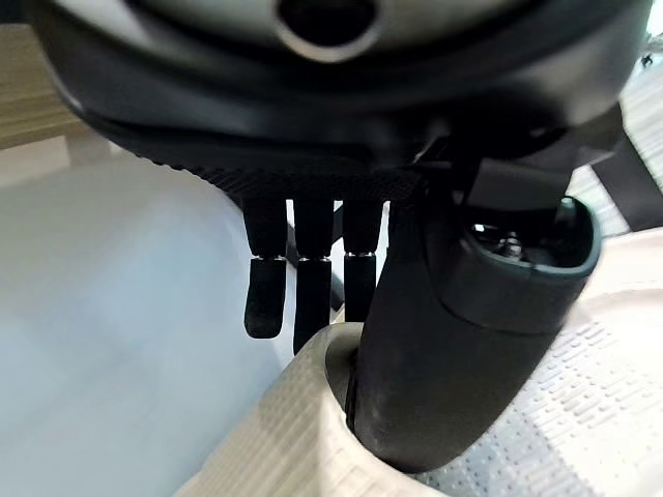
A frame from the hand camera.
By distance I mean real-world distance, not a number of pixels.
Query: How far is the spot at pixel column 229, row 183 to the spot at pixel column 632, row 307?
Result: 197 mm.
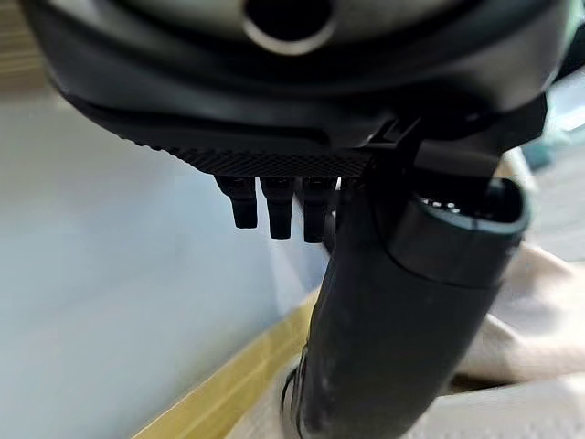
Query: How far is the spot at pixel column 474, row 260 to the spot at pixel column 350, row 239?
Result: 26 mm.
